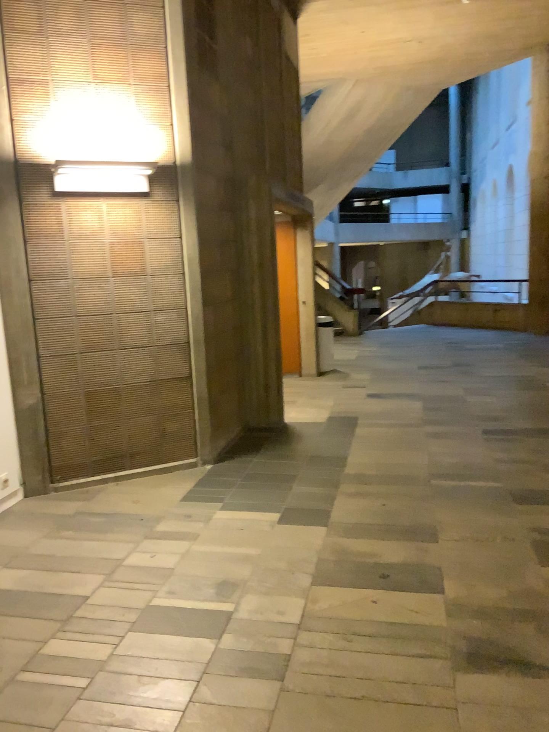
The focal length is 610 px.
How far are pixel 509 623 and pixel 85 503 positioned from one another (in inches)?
103

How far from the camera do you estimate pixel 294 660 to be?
7.58 ft

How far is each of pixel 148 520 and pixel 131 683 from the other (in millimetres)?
1452

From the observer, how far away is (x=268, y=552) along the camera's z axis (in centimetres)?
318

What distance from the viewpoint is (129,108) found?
4.09 meters

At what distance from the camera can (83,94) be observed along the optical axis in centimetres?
396

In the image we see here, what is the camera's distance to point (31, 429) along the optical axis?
409 centimetres

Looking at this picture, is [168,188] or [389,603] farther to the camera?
[168,188]

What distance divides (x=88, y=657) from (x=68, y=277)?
8.21 feet

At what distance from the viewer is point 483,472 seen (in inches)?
165

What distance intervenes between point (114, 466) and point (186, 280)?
143 centimetres

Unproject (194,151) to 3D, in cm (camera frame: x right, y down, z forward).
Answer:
(-58, -152, 450)

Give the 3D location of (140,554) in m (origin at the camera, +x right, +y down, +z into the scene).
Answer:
(-0.70, 1.03, 3.20)

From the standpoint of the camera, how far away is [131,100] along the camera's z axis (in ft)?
13.4

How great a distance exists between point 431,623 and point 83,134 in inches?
139

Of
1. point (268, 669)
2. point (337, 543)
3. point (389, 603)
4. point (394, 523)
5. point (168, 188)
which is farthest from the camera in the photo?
point (168, 188)

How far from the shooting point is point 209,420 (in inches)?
187

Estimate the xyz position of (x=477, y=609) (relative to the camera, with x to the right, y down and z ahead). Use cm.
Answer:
(86, 106, 258)

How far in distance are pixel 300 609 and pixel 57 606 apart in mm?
1097

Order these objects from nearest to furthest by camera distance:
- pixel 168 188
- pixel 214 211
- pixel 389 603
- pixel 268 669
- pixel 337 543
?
pixel 268 669 < pixel 389 603 < pixel 337 543 < pixel 168 188 < pixel 214 211

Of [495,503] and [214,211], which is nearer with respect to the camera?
[495,503]

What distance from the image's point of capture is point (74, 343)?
13.6 ft

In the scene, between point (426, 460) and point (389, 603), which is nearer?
point (389, 603)
